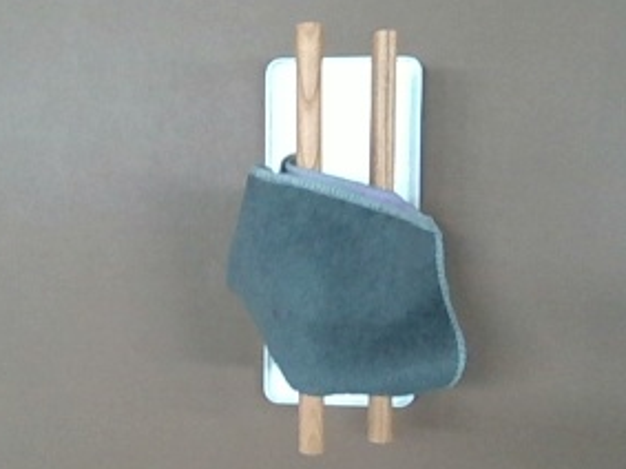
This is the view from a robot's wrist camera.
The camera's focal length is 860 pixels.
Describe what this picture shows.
A dark grey-green cloth is draped over two wooden rods that lie across a white rectangular object.
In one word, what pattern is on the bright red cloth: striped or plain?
Plain, but the cloth is dark grey-green, not red.
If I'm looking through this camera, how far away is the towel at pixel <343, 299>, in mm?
482
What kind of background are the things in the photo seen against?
A plain brownish-grey surface
